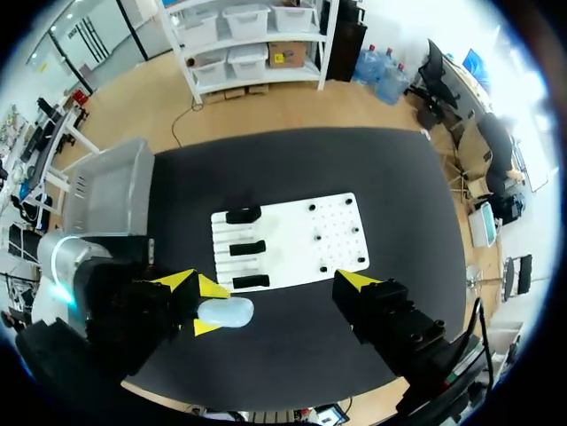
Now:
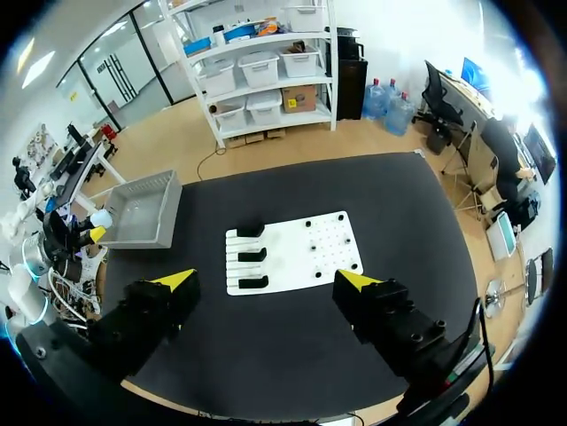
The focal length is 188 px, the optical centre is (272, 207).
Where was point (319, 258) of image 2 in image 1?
[324, 250]
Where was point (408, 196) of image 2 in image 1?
[415, 182]
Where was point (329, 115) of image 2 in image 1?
[317, 74]
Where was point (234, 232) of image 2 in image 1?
[222, 215]
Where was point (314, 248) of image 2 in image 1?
[318, 237]
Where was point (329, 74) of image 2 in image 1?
[323, 33]
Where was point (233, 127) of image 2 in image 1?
[212, 81]
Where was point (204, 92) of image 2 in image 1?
[182, 46]
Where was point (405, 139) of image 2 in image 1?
[396, 110]
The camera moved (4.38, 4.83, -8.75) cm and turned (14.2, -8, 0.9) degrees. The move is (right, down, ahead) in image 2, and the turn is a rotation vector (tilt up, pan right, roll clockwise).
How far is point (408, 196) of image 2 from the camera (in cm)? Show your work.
Match in image 1: (415, 182)
Lens distortion: too large to triangulate
Depth by eye ≈ 42.3 cm
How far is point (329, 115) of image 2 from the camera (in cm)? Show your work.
Match in image 1: (317, 74)
Lens distortion: too large to triangulate
Depth by eye ≈ 161.4 cm
